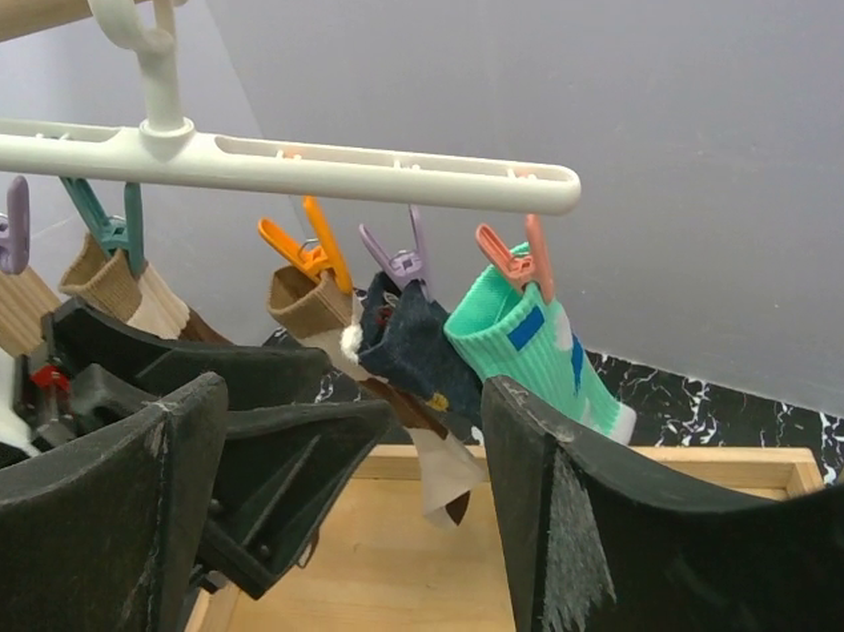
the orange clip seen at (316, 260) sideways distance from gripper - left by 23mm
the purple clip seen at (9, 236) distance (gripper tips) - 232mm
forward fingertip travel left to the orange clip seen at (316, 260) - 123mm
